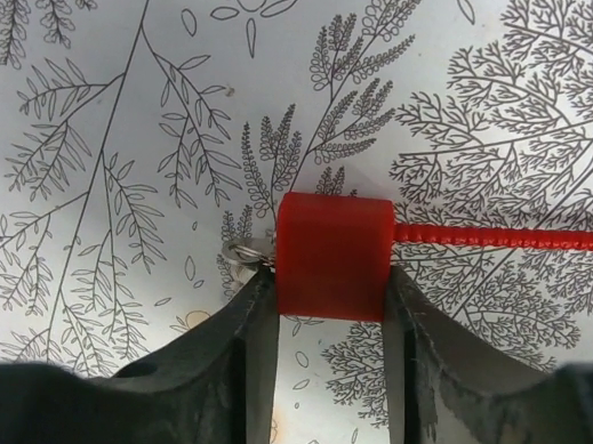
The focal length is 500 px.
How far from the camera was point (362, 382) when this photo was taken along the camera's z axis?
174 mm

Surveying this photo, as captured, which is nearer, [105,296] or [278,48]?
[278,48]

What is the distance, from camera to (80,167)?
0.15 metres

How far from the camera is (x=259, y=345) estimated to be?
10.9 centimetres

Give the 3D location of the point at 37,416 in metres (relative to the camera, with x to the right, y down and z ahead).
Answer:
(-0.018, 0.014, 0.036)

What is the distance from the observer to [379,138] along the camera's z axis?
133mm

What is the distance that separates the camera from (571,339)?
0.15 meters

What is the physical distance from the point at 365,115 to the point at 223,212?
0.170 feet

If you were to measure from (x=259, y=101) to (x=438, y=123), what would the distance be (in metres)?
0.05

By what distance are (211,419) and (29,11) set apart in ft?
0.39

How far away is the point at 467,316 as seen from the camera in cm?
15.5

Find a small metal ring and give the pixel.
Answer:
(241, 252)

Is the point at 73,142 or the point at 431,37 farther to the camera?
the point at 73,142

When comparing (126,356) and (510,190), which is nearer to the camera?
(510,190)

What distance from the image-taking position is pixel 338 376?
175 millimetres

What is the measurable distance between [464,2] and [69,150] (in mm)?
117

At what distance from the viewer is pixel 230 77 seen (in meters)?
0.13

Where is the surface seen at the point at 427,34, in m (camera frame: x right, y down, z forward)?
(0.032, -0.046, 0.119)
